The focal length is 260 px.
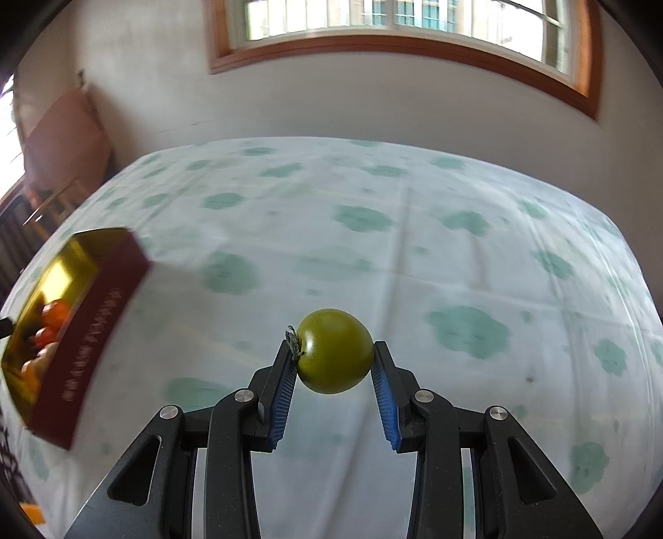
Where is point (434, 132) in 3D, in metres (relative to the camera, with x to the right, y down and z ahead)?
(0.346, -0.498, 0.707)

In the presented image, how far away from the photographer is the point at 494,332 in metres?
0.164

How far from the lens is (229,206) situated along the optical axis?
293mm

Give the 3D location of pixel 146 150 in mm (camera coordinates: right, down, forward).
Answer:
(-1274, -891, 1235)

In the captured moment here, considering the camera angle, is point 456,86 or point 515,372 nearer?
point 515,372

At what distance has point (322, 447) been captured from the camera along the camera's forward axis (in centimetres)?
12.3

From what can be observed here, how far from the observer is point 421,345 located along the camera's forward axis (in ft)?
0.536

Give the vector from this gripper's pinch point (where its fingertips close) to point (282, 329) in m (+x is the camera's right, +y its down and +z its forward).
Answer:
(-0.036, -0.002, 0.047)

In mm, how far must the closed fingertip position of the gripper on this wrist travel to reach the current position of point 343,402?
39

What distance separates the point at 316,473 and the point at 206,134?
4.562ft

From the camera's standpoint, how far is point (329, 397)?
143 mm

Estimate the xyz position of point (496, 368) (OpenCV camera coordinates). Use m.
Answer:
(0.115, 0.062, 0.145)

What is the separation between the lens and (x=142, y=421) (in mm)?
123

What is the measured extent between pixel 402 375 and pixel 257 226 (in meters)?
0.222

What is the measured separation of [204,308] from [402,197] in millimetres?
246

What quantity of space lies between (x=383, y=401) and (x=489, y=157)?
916mm

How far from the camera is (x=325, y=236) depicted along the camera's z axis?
0.243 m

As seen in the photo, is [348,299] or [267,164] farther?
[267,164]

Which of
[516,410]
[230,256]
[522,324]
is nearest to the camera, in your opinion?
[516,410]

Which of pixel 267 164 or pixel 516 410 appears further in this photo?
pixel 267 164

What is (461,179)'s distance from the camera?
329 mm

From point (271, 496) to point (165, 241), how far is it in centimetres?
28.1

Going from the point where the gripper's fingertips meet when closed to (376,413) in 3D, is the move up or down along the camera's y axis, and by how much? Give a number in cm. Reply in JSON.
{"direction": "down", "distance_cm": 4.2}

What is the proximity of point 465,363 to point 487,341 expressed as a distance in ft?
0.091

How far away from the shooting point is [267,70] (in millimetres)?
718

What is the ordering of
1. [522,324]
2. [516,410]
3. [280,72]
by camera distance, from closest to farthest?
[516,410], [522,324], [280,72]

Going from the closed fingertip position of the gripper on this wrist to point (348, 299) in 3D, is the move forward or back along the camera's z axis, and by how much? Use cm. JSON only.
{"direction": "forward", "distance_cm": 6.4}
